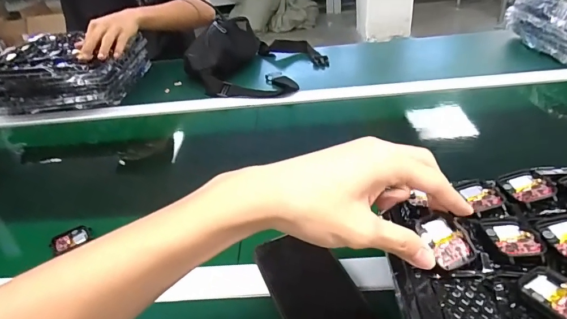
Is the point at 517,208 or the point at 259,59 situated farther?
the point at 259,59

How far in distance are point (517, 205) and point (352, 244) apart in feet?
0.581

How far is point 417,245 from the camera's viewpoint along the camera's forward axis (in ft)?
0.896

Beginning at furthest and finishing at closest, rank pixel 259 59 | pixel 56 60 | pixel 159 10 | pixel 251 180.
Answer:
pixel 259 59 → pixel 159 10 → pixel 56 60 → pixel 251 180

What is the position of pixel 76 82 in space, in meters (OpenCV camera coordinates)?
(-0.417, -0.154, 0.761)

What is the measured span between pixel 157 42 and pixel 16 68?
1.676ft

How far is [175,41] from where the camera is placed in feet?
4.172

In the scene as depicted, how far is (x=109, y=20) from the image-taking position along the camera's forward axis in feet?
2.526

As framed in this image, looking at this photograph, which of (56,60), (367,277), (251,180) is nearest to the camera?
(251,180)

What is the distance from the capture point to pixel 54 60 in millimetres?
778

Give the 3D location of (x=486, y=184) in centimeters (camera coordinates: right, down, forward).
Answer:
(19.0, 2.3, 35.4)

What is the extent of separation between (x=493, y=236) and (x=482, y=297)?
0.060 meters

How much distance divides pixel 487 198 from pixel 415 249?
4.46 inches

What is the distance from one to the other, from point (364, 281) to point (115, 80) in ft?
2.222

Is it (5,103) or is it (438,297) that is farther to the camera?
(5,103)

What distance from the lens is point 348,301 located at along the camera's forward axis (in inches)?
14.15

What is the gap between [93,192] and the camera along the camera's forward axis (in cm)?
118.8

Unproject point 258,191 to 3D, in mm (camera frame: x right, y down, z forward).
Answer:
(-16, 21, 245)

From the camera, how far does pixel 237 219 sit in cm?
23.8

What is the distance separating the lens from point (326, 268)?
1.283 feet

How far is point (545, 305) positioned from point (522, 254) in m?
0.047

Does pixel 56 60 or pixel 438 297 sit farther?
pixel 56 60

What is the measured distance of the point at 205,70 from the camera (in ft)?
2.661
